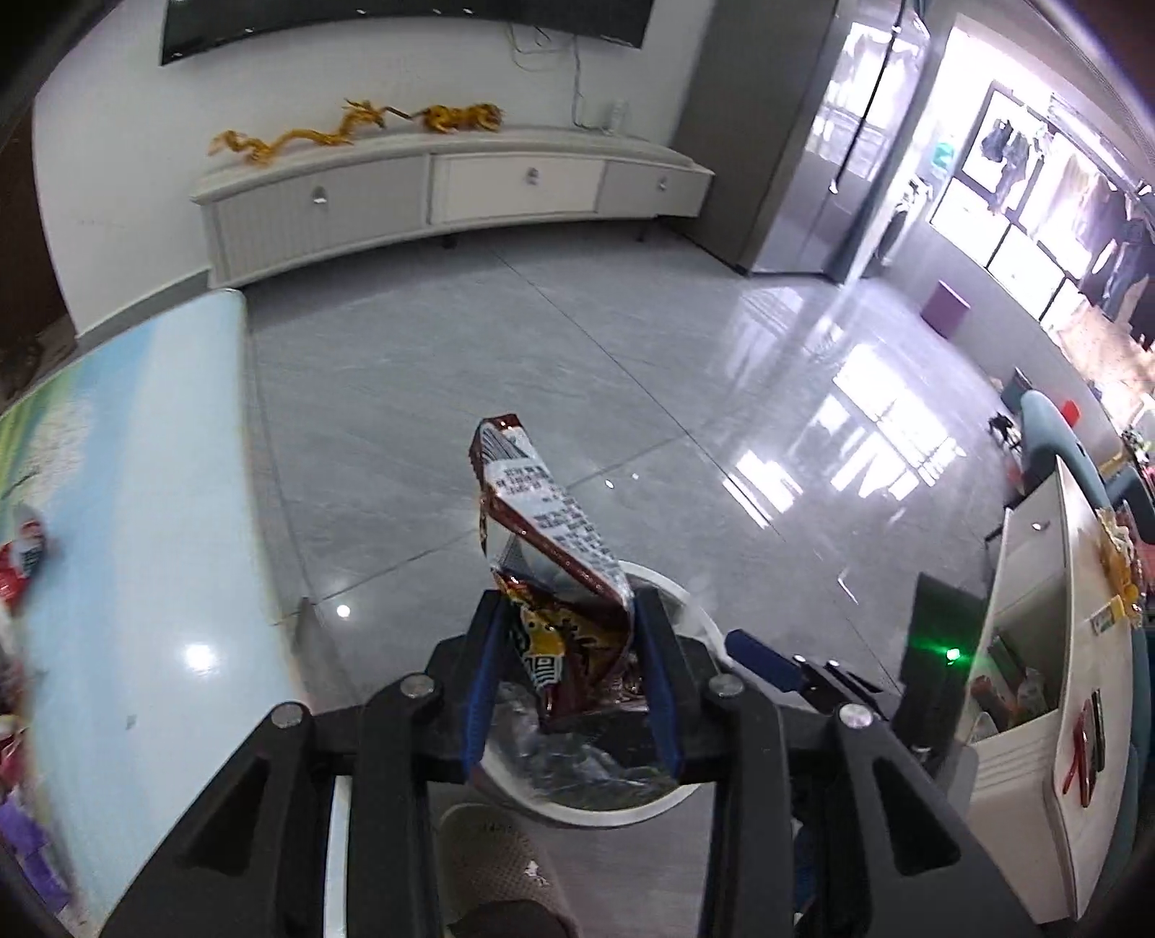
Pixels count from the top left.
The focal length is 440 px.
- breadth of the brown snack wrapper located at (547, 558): 2.9cm
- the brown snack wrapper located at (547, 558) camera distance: 10.6cm
